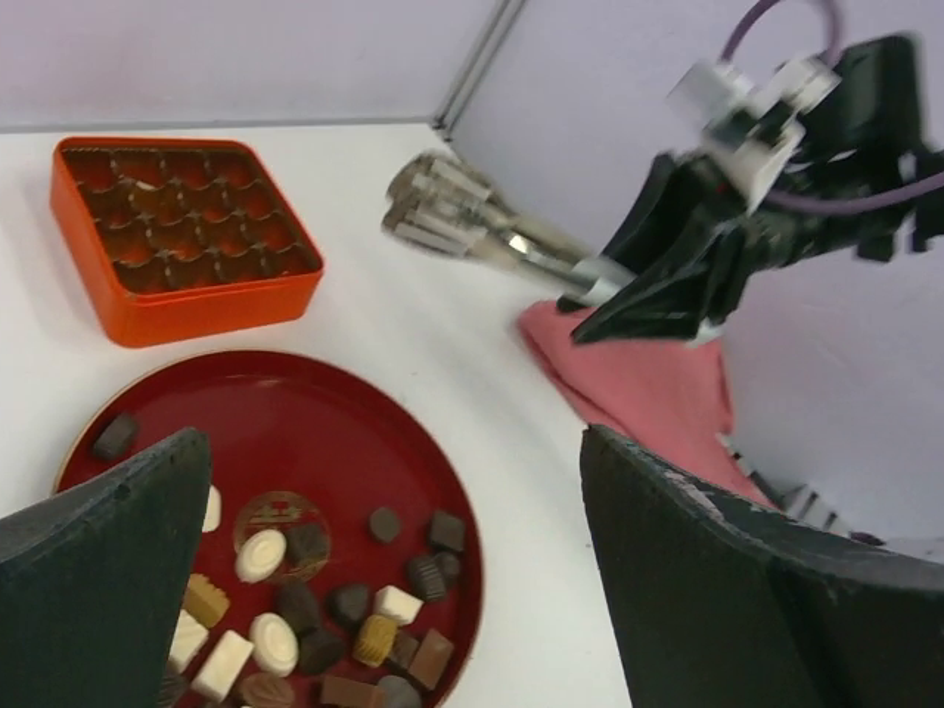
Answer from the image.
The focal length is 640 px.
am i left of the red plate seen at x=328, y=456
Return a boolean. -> false
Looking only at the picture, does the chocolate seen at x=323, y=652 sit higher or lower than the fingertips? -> lower
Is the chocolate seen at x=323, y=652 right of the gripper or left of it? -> left
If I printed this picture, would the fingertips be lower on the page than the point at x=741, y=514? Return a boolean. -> false
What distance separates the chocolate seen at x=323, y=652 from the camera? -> 39.6 centimetres
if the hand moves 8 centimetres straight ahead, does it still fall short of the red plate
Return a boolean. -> true
